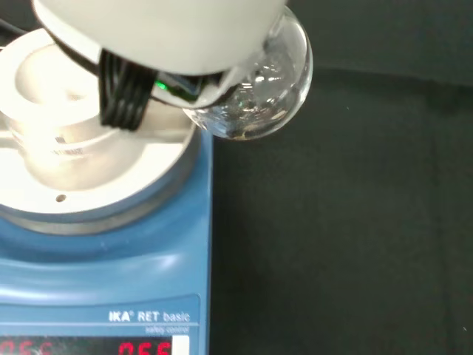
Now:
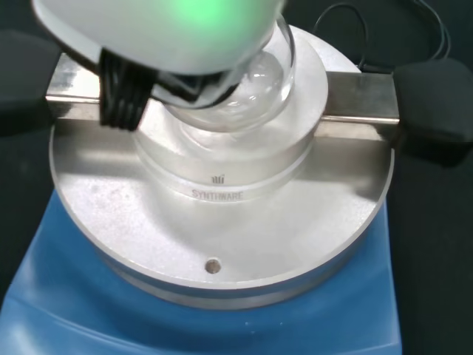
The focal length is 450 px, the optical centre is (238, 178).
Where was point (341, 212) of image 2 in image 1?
[157, 157]
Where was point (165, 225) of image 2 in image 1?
[28, 176]
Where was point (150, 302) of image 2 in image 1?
[28, 236]
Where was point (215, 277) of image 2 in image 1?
[62, 205]
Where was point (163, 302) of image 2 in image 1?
[38, 235]
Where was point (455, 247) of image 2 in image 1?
[288, 189]
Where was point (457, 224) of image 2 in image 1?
[291, 173]
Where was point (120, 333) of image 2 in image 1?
[5, 257]
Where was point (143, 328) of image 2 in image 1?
[22, 252]
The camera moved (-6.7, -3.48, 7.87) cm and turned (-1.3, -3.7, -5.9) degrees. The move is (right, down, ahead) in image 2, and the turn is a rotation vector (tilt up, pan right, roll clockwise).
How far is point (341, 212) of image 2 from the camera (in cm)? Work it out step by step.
Match in image 1: (157, 157)
Lens distortion: small
With the camera's turn undone = (157, 157) rotated by (1.3, 3.7, 5.9) degrees = (190, 140)
Disparity in x = 190 − 341 = -151 px
Pixels from centre = 190 − 238 = -48 px
Depth = (focal length × move right − pixels from centre × move ahead) / disparity = (450 × (-6.7) − (-48) × 7.87) / (-151) = (-3015 − (-377.76)) / (-151) = -2637.24 / (-151) = 17.5 cm
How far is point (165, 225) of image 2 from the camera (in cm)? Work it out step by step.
Match in image 1: (28, 176)
Lens distortion: small
With the camera's turn undone = (28, 176) rotated by (1.3, 3.7, 5.9) degrees = (64, 146)
Disparity in x = 64 − 165 = -101 px
Pixels from centre = 64 − 238 = -174 px
Depth = (focal length × move right − pixels from centre × move ahead) / disparity = (450 × (-6.7) − (-174) × 7.87) / (-101) = (-3015 − (-1369.38)) / (-101) = -1645.62 / (-101) = 16.3 cm
